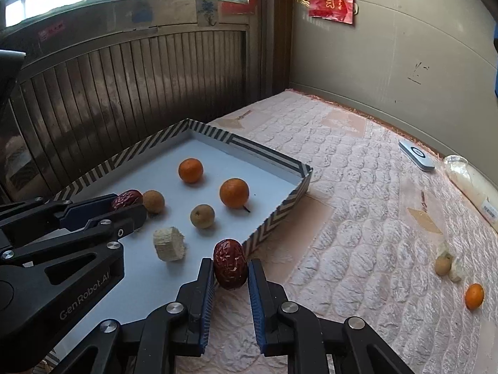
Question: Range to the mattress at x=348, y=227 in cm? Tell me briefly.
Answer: Somewhere near 22.4cm.

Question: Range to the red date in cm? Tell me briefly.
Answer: Somewhere near 11.6cm.

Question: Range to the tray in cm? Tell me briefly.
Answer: Somewhere near 20.1cm.

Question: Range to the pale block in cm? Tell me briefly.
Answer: Somewhere near 18.2cm.

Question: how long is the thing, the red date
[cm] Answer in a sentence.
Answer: My estimate is 2.9cm.

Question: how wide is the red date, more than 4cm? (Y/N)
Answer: N

